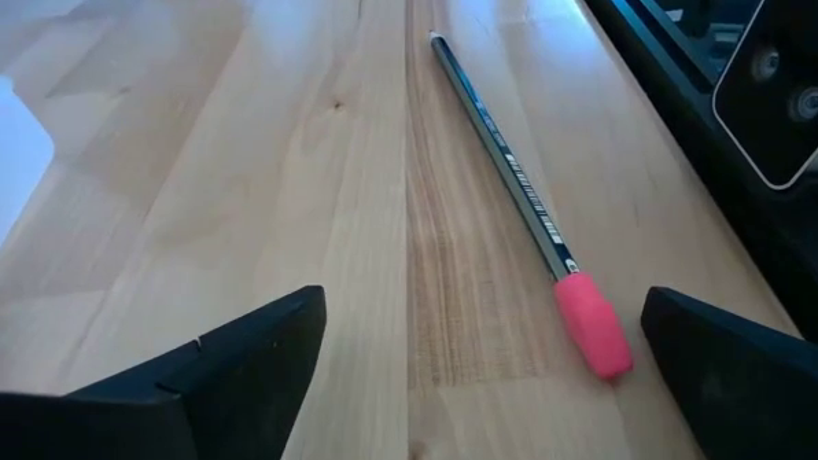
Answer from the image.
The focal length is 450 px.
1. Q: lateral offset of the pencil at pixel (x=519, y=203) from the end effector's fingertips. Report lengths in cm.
right by 1.3 cm
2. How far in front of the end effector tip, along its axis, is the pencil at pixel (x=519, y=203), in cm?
about 3.7 cm
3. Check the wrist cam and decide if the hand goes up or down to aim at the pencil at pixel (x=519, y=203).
up
